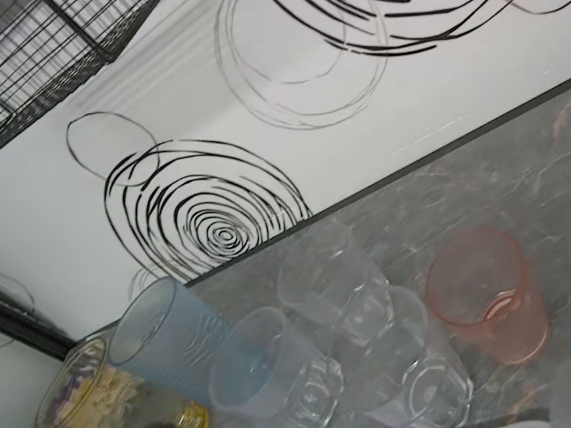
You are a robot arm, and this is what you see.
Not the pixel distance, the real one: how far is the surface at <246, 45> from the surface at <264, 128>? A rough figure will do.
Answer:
105 mm.
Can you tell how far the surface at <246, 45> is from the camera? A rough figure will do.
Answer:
524 mm.
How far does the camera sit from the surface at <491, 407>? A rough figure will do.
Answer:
312 mm.
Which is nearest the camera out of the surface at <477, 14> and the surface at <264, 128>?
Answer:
The surface at <477, 14>.
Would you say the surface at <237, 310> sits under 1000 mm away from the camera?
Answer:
Yes.
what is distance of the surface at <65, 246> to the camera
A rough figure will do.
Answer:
821 mm.
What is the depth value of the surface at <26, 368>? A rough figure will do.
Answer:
926 mm.
